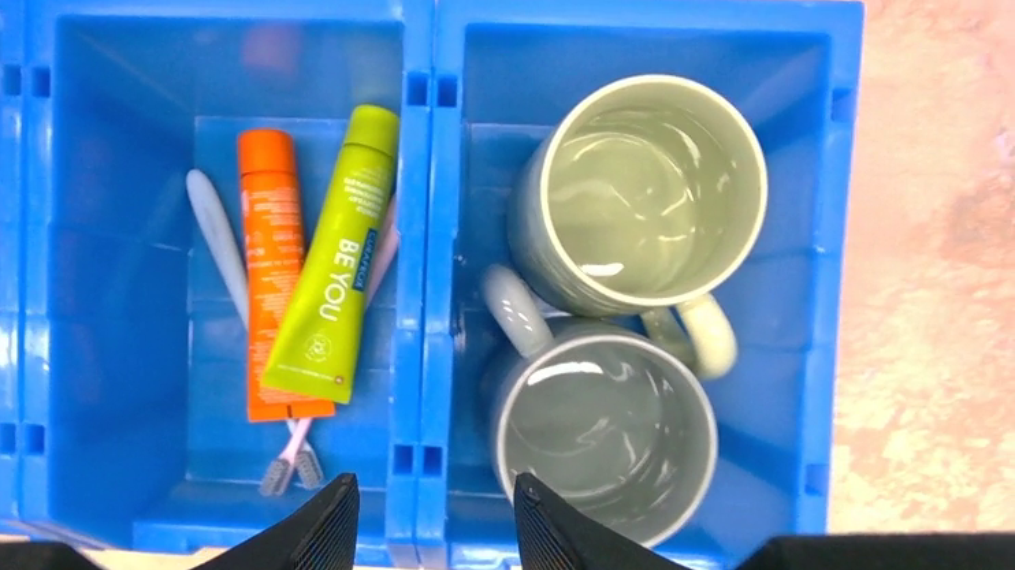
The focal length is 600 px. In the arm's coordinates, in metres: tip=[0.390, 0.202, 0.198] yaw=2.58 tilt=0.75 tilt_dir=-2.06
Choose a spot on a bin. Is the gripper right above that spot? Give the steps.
Bin: at (423, 204)
Going straight down, the gripper lands at: (448, 434)
Error right in the picture: about -0.009 m
Error up in the picture: about 0.084 m
Picture right, in the arm's axes = (cos(yaw), sin(yaw)) = (cos(2.58), sin(2.58)) = (-0.846, 0.533)
Picture up, in the arm's axes = (-sin(yaw), cos(yaw)) = (-0.533, -0.846)
Move = error right * picture right + error up * picture up = -0.009 * (-0.846, 0.533) + 0.084 * (-0.533, -0.846) = (-0.037, -0.076) m
New position = tip + move = (0.390, 0.202) + (-0.037, -0.076) = (0.353, 0.126) m
Distance to move = sqrt((-0.037)^2 + (-0.076)^2) = 0.085 m
Lined up (within 0.02 m)? 0.085 >= 0.02, so no
